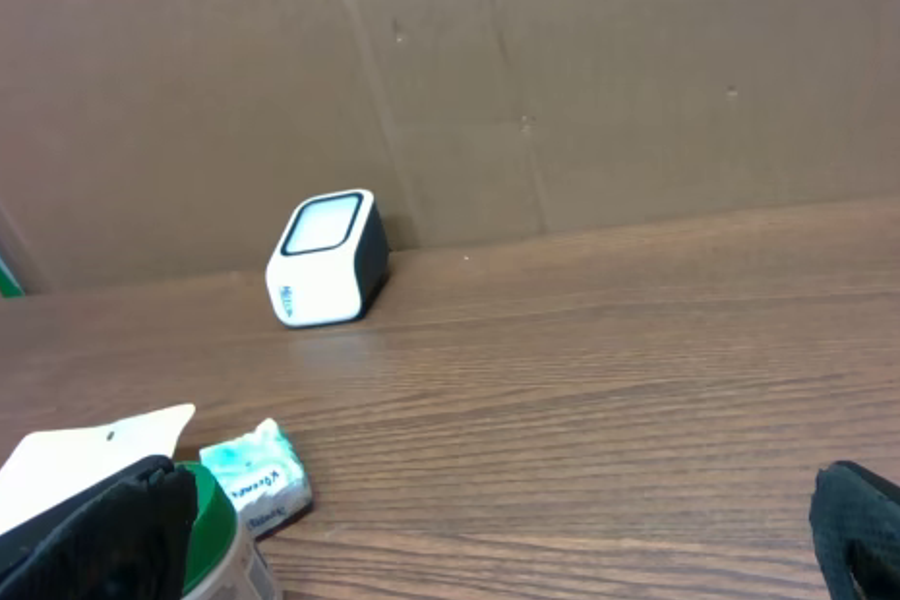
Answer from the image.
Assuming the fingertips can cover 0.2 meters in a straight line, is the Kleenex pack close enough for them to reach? No.
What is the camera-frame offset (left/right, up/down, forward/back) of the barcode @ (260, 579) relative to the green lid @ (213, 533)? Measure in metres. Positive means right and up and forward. (0.009, -0.033, 0.026)
